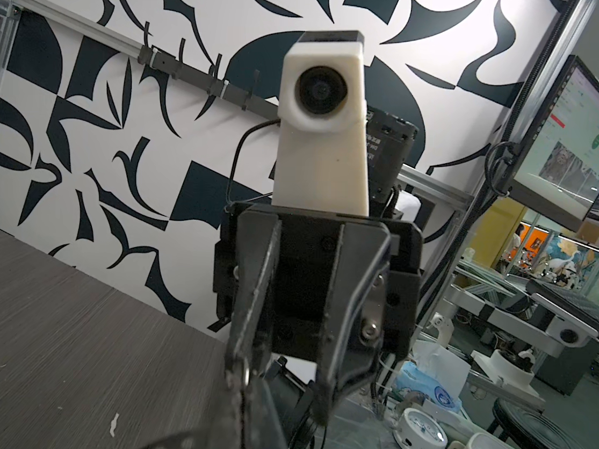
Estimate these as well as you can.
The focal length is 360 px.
In this photo, of pixel x=193, y=234 and pixel x=281, y=350, the more distant one is pixel x=193, y=234.
The estimated depth of pixel x=379, y=341 from the camera is eighteen centimetres.
Looking through the camera, pixel x=33, y=419 is about forty centimetres away.
Pixel x=156, y=82 lies at roughly seventy centimetres from the camera.
In this image, the depth of pixel x=449, y=175 is roughly seventy-six centimetres.
The z-distance from the camera to pixel x=357, y=290 is fourteen centimetres.
Measured in 3D, the distance from pixel x=449, y=175 to pixel x=379, y=341 is sixty-six centimetres.
